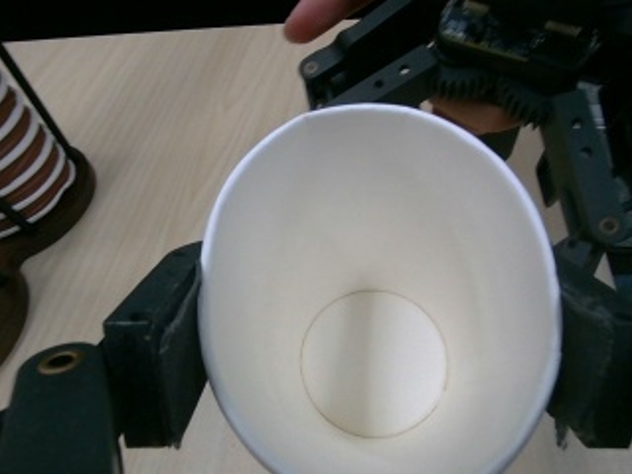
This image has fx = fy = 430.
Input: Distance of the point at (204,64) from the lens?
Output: 0.395 m
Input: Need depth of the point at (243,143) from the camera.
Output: 0.324 m
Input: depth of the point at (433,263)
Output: 0.102 m
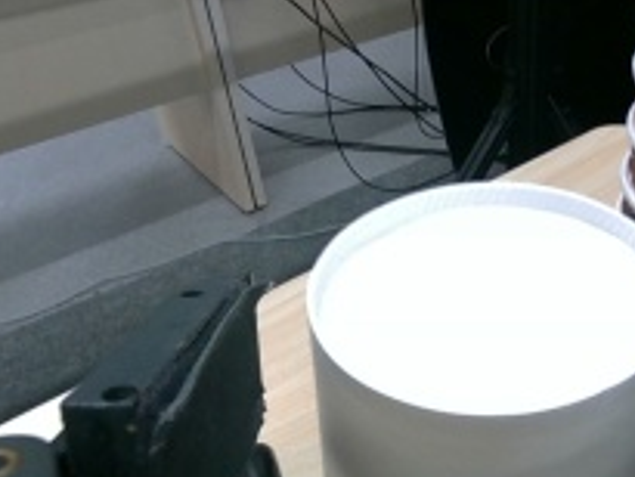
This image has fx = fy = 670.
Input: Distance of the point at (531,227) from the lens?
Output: 0.111 m
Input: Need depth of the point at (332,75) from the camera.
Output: 1.915 m
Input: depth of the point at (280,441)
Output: 0.276 m
